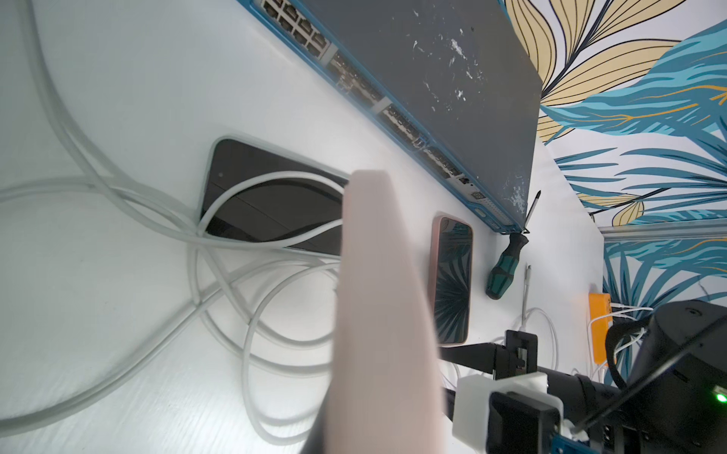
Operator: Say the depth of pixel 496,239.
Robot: 41.7 centimeters
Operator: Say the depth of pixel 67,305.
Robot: 14.3 centimeters
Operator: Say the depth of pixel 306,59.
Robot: 24.2 centimeters
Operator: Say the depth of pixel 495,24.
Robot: 38.4 centimeters
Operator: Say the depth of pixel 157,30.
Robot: 17.9 centimeters
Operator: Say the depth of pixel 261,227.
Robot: 20.0 centimeters
